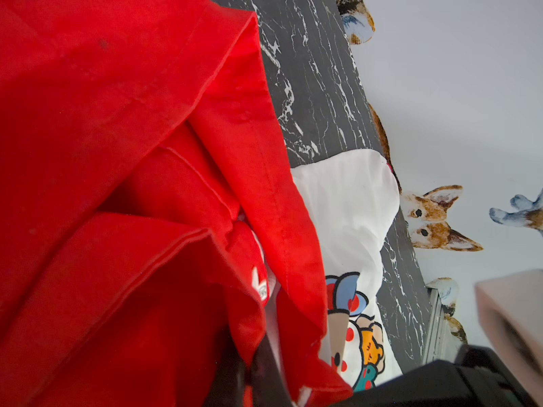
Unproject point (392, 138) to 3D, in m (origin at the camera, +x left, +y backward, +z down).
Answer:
(-0.256, -0.518, -0.132)

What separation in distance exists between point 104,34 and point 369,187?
0.33 m

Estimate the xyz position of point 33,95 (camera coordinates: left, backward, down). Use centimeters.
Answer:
(8.5, -7.2, -3.6)

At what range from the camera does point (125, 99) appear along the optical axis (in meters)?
0.09

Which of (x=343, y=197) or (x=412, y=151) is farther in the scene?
(x=412, y=151)

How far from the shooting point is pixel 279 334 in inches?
4.35

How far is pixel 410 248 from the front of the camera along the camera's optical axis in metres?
0.51

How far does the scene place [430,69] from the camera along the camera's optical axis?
436 mm

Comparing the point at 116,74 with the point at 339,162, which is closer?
the point at 116,74

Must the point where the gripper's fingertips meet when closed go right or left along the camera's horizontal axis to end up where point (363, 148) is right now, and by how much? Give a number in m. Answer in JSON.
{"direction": "right", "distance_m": 0.165}

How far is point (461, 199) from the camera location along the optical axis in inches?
19.75

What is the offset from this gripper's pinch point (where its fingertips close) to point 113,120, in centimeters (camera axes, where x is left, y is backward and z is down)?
(5.2, 1.3, -7.9)

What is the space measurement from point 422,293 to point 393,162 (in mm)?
268

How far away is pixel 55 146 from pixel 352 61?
0.48 metres

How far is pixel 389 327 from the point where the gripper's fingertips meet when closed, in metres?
0.37

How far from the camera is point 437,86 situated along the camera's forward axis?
0.44m

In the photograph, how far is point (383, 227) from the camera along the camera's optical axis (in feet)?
1.08

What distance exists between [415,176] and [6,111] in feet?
1.99

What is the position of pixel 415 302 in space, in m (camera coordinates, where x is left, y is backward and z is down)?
(-0.280, -0.484, 0.181)

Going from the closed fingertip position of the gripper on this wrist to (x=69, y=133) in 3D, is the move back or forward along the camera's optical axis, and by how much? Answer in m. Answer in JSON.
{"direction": "back", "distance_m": 0.022}

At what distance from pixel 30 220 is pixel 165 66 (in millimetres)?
79

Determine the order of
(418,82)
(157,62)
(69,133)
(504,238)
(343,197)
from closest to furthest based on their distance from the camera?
(69,133) < (157,62) < (343,197) < (418,82) < (504,238)

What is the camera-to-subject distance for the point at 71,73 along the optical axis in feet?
0.26

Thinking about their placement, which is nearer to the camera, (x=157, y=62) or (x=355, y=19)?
(x=157, y=62)

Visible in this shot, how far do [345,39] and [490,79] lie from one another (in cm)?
23.9

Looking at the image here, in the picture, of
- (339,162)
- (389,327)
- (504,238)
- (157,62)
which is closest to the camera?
(157,62)

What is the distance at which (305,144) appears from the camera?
0.28 metres
